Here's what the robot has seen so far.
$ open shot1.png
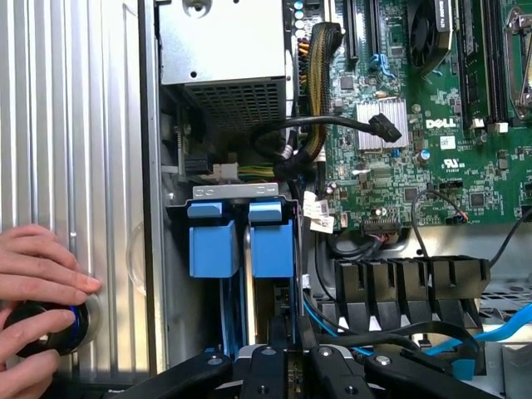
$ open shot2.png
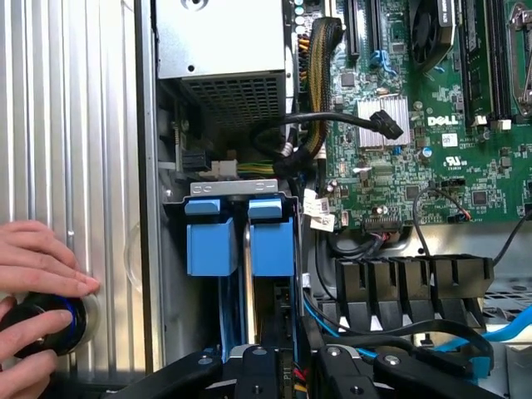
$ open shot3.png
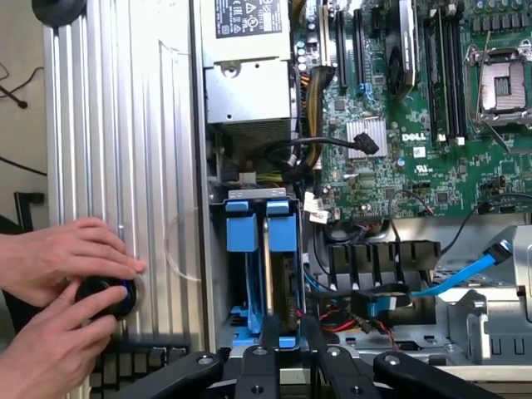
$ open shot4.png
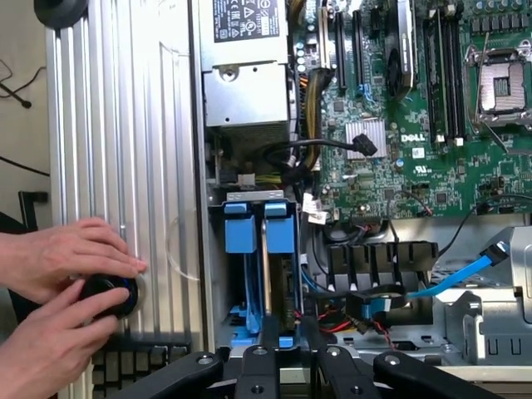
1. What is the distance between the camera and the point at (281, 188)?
0.349 m
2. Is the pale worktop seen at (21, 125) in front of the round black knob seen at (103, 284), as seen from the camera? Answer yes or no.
no
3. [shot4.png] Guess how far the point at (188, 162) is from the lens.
0.428 m
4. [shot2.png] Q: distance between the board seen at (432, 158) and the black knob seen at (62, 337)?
0.372 m
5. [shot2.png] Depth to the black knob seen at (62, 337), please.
0.293 m
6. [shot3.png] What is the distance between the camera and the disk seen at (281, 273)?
0.253 m
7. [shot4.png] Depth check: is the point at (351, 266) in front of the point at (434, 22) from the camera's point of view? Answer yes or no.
yes
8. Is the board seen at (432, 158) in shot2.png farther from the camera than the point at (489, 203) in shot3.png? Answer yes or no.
no
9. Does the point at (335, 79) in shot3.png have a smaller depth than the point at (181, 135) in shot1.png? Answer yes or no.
no
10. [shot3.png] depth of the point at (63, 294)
0.372 m
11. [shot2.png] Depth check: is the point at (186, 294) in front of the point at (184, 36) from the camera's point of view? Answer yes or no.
no
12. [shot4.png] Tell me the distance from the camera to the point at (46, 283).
0.362 m
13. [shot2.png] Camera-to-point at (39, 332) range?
0.270 m
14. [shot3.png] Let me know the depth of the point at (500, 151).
0.368 m
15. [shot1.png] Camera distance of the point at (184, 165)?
0.184 m
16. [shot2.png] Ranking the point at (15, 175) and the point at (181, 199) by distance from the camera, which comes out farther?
the point at (15, 175)
